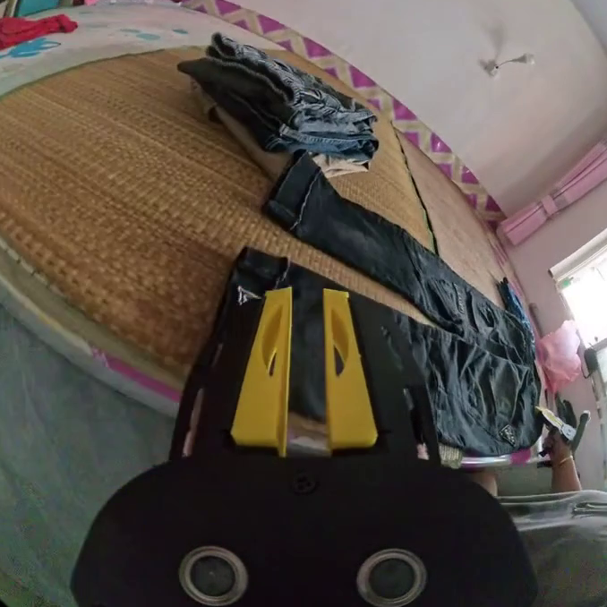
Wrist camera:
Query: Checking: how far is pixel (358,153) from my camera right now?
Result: 1.176 m
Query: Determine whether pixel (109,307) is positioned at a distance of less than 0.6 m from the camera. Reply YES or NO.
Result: YES
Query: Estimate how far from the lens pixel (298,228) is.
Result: 0.769 m
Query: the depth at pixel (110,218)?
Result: 0.474 m
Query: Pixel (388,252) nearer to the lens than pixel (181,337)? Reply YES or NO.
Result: NO
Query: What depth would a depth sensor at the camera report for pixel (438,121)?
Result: 3.007 m
